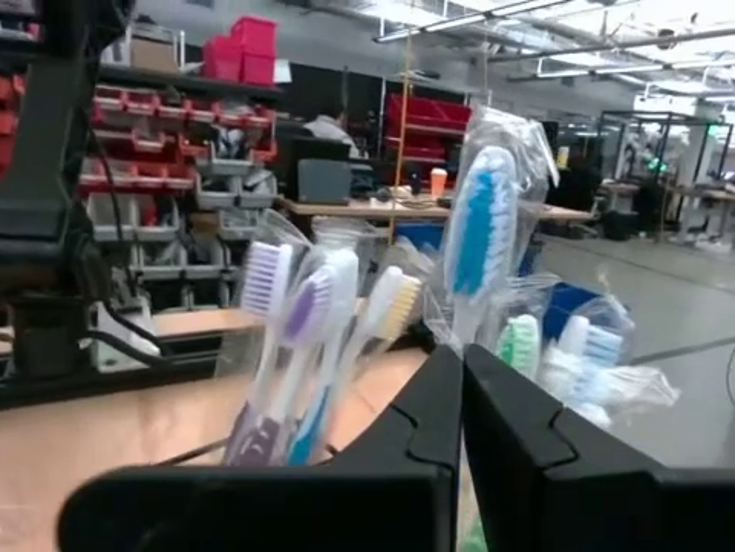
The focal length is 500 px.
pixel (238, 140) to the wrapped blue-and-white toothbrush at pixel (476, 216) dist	203 centimeters
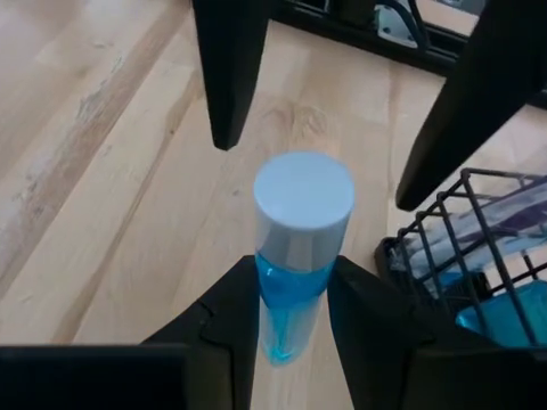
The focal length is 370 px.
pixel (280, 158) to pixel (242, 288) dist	3 centimeters
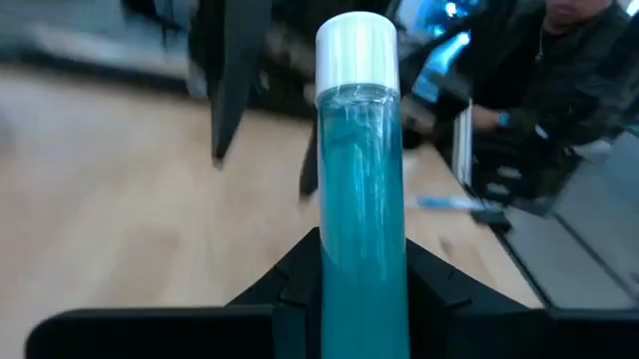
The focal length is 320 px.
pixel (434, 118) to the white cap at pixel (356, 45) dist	12 centimeters
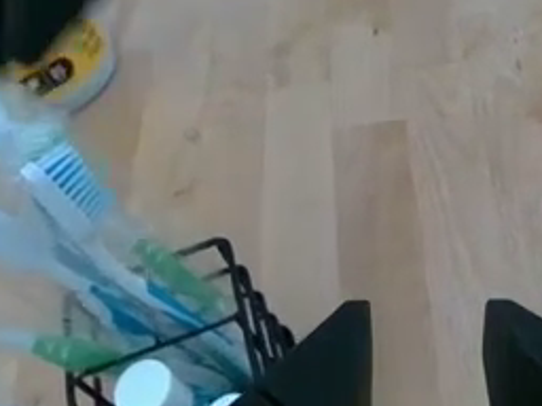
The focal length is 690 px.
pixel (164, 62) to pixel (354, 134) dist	18 centimeters
